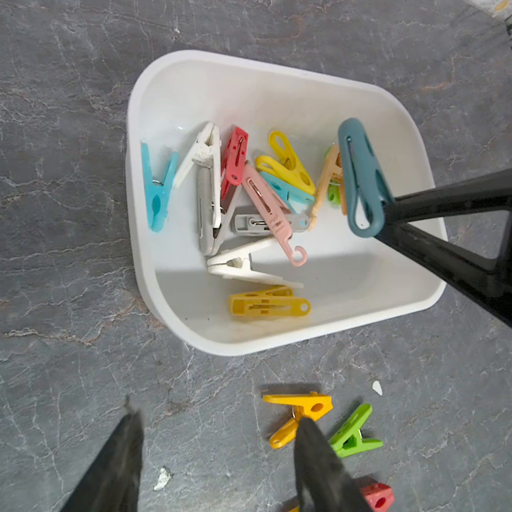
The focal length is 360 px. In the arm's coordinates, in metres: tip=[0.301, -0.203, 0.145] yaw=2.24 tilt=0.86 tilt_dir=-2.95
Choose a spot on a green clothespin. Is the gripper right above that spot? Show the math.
Green clothespin: at (349, 443)
Going straight down, the gripper lands at: (107, 379)
Offset right in the picture ≈ 0.181 m
Offset up in the picture ≈ -0.050 m
Picture right, in the arm's axes = (cos(yaw), sin(yaw)) = (cos(2.24), sin(2.24)) = (-0.620, 0.784)
Picture up, in the arm's axes = (-sin(yaw), cos(yaw)) = (-0.784, -0.620)
Move = offset right * picture right + offset up * picture up = 0.181 * (-0.620, 0.784) + (-0.050) * (-0.784, -0.620) = (-0.073, 0.173) m
Goal = tip + move = (0.301, -0.203) + (-0.073, 0.173) = (0.228, -0.030) m
Distance to move = sqrt((-0.073)^2 + 0.173^2) = 0.188 m
Lined up (within 0.02 m)? 0.188 >= 0.02, so no
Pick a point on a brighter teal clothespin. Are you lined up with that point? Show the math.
Brighter teal clothespin: at (158, 189)
Going straight down, the gripper lands at: (107, 379)
Offset right in the picture ≈ 0.021 m
Offset up in the picture ≈ 0.111 m
Picture right, in the arm's axes = (cos(yaw), sin(yaw)) = (cos(2.24), sin(2.24)) = (-0.620, 0.784)
Picture up, in the arm's axes = (-sin(yaw), cos(yaw)) = (-0.784, -0.620)
Move = offset right * picture right + offset up * picture up = 0.021 * (-0.620, 0.784) + 0.111 * (-0.784, -0.620) = (-0.100, -0.052) m
Goal = tip + move = (0.301, -0.203) + (-0.100, -0.052) = (0.201, -0.255) m
Distance to move = sqrt((-0.100)^2 + (-0.052)^2) = 0.113 m
Lined up (within 0.02 m)? 0.113 >= 0.02, so no
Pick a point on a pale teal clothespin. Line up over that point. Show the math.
Pale teal clothespin: at (363, 174)
Going straight down, the gripper lands at: (107, 379)
Offset right in the picture ≈ 0.093 m
Offset up in the picture ≈ 0.096 m
Picture right, in the arm's axes = (cos(yaw), sin(yaw)) = (cos(2.24), sin(2.24)) = (-0.620, 0.784)
Picture up, in the arm's axes = (-sin(yaw), cos(yaw)) = (-0.784, -0.620)
Move = offset right * picture right + offset up * picture up = 0.093 * (-0.620, 0.784) + 0.096 * (-0.784, -0.620) = (-0.133, 0.013) m
Goal = tip + move = (0.301, -0.203) + (-0.133, 0.013) = (0.168, -0.190) m
Distance to move = sqrt((-0.133)^2 + 0.013^2) = 0.134 m
Already lined up (within 0.02 m)? 0.134 >= 0.02, so no
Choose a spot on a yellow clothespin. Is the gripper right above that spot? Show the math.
Yellow clothespin: at (314, 404)
Going straight down, the gripper lands at: (107, 379)
Offset right in the picture ≈ 0.143 m
Offset up in the picture ≈ -0.020 m
Picture right, in the arm's axes = (cos(yaw), sin(yaw)) = (cos(2.24), sin(2.24)) = (-0.620, 0.784)
Picture up, in the arm's axes = (-sin(yaw), cos(yaw)) = (-0.784, -0.620)
Move = offset right * picture right + offset up * picture up = 0.143 * (-0.620, 0.784) + (-0.020) * (-0.784, -0.620) = (-0.073, 0.125) m
Goal = tip + move = (0.301, -0.203) + (-0.073, 0.125) = (0.228, -0.078) m
Distance to move = sqrt((-0.073)^2 + 0.125^2) = 0.145 m
Lined up (within 0.02 m)? 0.145 >= 0.02, so no
